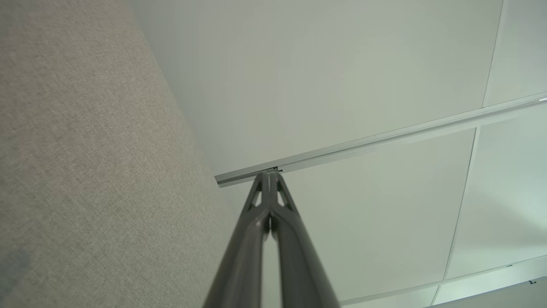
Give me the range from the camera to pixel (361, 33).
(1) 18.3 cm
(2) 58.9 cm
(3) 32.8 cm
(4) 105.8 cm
(2)
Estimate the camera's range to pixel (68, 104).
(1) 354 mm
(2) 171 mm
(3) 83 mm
(2)
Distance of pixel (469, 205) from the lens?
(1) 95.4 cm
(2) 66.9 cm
(1)
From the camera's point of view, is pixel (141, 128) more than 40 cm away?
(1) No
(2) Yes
(1)
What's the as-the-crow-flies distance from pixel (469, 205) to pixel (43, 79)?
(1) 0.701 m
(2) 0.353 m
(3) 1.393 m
(3)
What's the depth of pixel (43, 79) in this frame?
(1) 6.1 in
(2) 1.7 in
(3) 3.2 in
(1)
